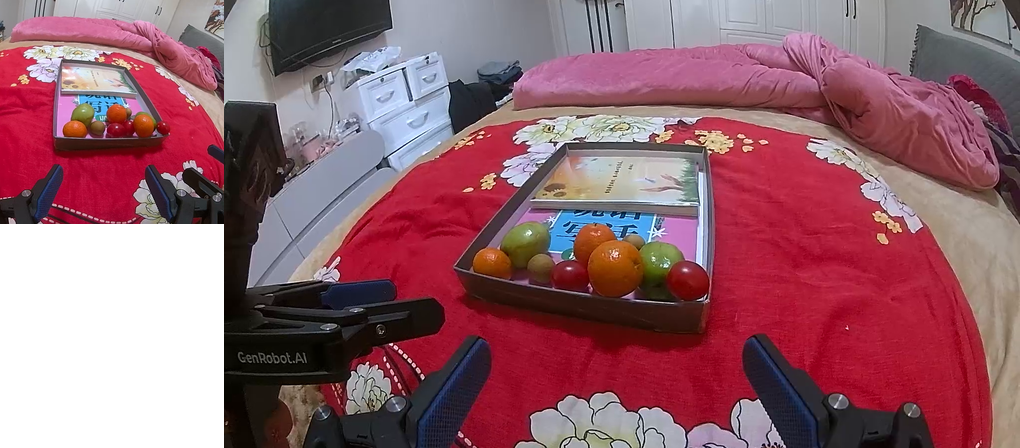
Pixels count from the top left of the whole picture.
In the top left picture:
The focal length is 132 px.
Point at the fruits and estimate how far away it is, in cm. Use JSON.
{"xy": [117, 121], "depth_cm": 25.1}
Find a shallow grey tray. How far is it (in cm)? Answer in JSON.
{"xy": [108, 144], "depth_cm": 22.2}
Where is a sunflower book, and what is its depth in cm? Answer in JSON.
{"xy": [94, 81], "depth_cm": 34.7}
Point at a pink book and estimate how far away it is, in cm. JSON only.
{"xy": [65, 109], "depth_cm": 26.3}
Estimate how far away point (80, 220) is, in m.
0.152
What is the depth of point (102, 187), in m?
0.191
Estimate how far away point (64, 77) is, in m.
0.322
